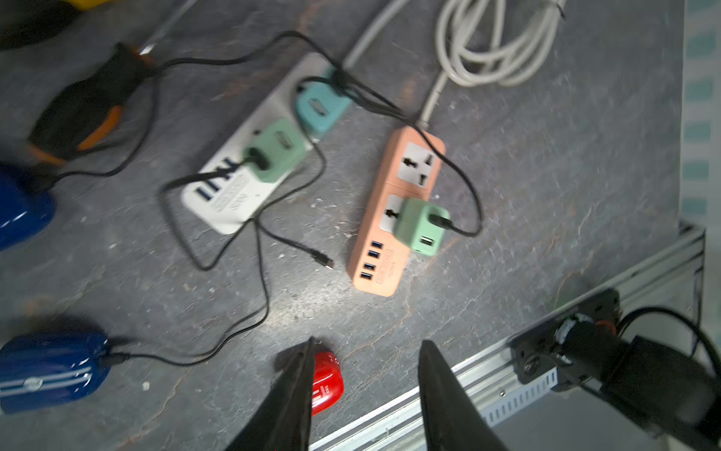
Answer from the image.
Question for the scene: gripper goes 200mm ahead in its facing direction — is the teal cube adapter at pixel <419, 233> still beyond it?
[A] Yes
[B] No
B
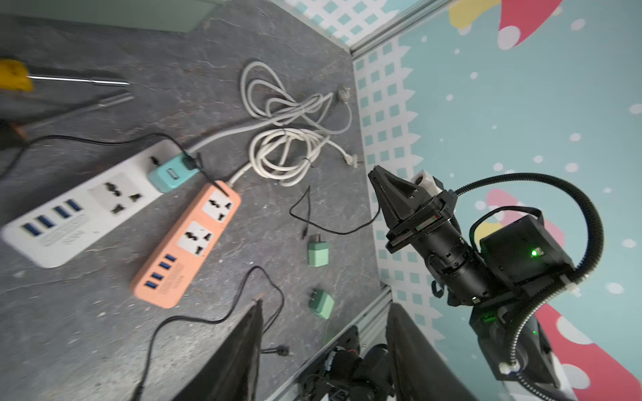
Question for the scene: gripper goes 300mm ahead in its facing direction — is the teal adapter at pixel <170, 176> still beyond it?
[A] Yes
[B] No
B
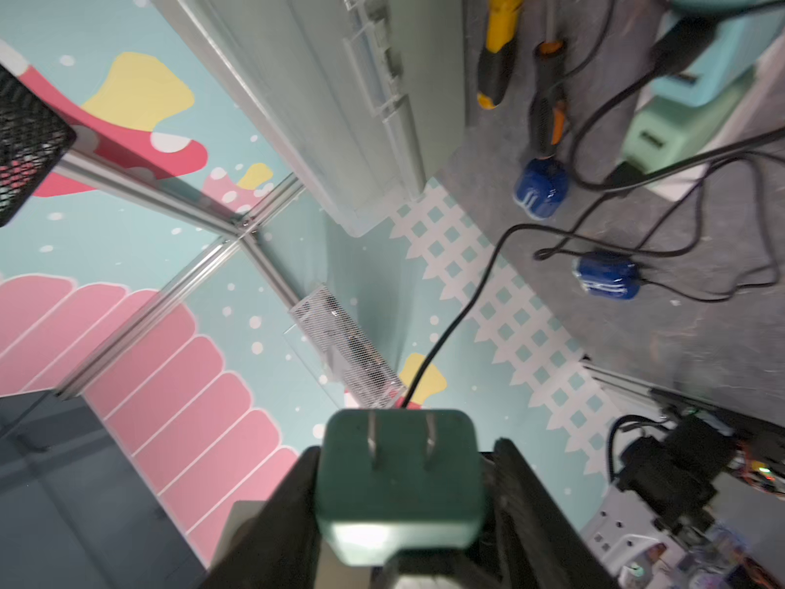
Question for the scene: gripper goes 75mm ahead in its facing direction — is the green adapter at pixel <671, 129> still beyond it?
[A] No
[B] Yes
B
